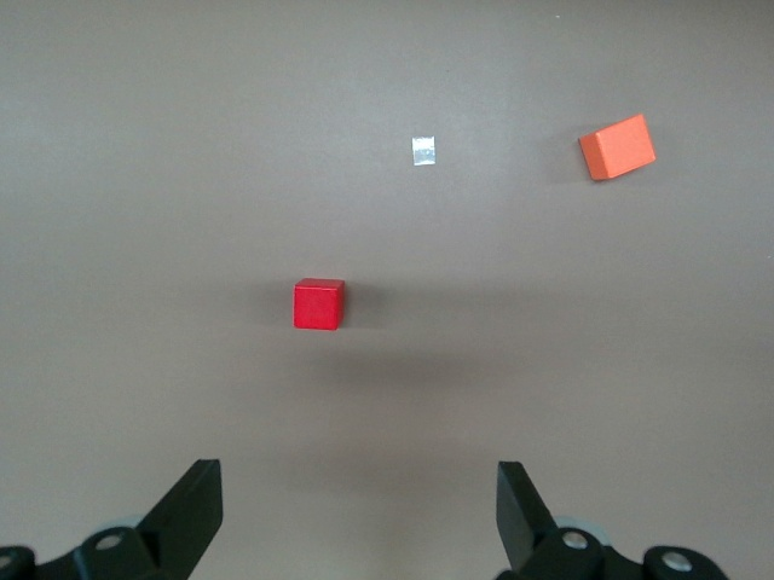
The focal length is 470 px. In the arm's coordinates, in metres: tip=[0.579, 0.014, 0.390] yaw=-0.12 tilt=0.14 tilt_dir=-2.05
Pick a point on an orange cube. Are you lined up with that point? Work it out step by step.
Orange cube: pixel (618, 148)
Where the gripper would land: (398, 273)
Offset right in the picture ≈ 0.224 m
Offset up in the picture ≈ 0.135 m
Picture right, in the arm's axes = (cos(yaw), sin(yaw)) = (cos(-0.12), sin(-0.12)) = (0.993, -0.120)
Picture up, in the arm's axes = (-sin(yaw), cos(yaw)) = (0.120, 0.993)
Move = offset right × picture right + offset up × picture up = 0.224 × (0.993, -0.120) + 0.135 × (0.120, 0.993) = (0.239, 0.107) m
Target = tip + move = (0.579, 0.014) + (0.239, 0.107) = (0.818, 0.121) m
Length of the move = √(0.239² + 0.107²) = 0.262 m
Lined up (within 0.02 m)? 0.262 ≥ 0.02, so no
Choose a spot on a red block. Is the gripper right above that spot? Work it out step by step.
Red block: pixel (319, 303)
Where the gripper would land: (398, 273)
Offset right in the picture ≈ -0.085 m
Offset up in the picture ≈ -0.023 m
Picture right, in the arm's axes = (cos(yaw), sin(yaw)) = (cos(-0.12), sin(-0.12)) = (0.993, -0.120)
Picture up, in the arm's axes = (-sin(yaw), cos(yaw)) = (0.120, 0.993)
Move = offset right × picture right + offset up × picture up = -0.085 × (0.993, -0.120) + (-0.023) × (0.120, 0.993) = (-0.087, -0.013) m
Target = tip + move = (0.579, 0.014) + (-0.087, -0.013) = (0.492, 0.001) m
Length of the move = √((-0.087)² + (-0.013)²) = 0.088 m
Lined up (within 0.02 m)? 0.088 ≥ 0.02, so no
